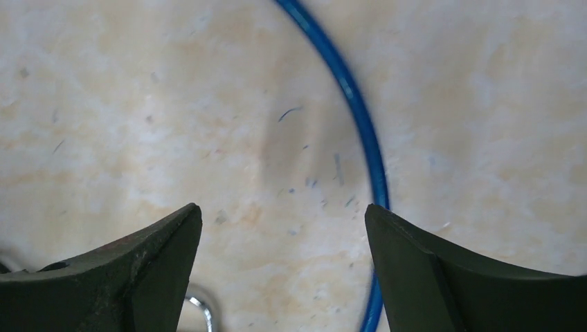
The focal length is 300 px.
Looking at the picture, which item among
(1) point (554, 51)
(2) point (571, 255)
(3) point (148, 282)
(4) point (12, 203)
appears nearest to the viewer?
(3) point (148, 282)

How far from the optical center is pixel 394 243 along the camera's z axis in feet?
0.36

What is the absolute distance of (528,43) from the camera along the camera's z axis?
0.19 metres

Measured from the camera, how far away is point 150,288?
92 mm

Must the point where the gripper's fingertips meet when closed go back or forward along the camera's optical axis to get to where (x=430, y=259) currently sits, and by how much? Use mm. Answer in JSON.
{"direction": "back", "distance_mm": 67}

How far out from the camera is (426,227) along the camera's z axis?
0.23 meters

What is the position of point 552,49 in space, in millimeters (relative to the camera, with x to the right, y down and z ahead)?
(168, -77, 193)

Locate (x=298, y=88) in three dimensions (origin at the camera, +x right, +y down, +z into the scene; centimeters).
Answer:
(0.4, -5.7, 21.3)

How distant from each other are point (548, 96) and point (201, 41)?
241 millimetres

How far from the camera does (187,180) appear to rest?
0.24 metres

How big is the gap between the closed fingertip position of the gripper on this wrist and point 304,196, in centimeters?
8.1

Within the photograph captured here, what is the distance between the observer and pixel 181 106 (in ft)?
0.73

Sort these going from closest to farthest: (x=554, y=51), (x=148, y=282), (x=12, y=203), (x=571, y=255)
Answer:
(x=148, y=282) → (x=554, y=51) → (x=571, y=255) → (x=12, y=203)

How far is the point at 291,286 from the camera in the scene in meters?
0.25

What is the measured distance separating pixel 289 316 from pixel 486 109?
0.725 ft

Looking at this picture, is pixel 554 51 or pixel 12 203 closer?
pixel 554 51

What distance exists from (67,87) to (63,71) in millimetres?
12

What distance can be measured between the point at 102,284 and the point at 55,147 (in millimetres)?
232

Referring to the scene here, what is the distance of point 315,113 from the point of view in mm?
215

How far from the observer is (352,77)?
8.16 inches

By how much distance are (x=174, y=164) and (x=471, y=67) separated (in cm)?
22.5

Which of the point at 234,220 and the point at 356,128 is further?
the point at 234,220

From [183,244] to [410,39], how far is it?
0.19 m

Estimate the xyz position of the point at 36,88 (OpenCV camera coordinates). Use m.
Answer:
(-0.201, -0.062, 0.231)

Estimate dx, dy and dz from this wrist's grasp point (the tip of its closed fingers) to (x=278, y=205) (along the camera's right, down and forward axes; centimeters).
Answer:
(-0.8, 0.8, 8.4)

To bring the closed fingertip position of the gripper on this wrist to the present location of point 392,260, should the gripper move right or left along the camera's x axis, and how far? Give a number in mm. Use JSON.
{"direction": "right", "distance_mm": 41}

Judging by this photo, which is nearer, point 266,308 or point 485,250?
point 485,250
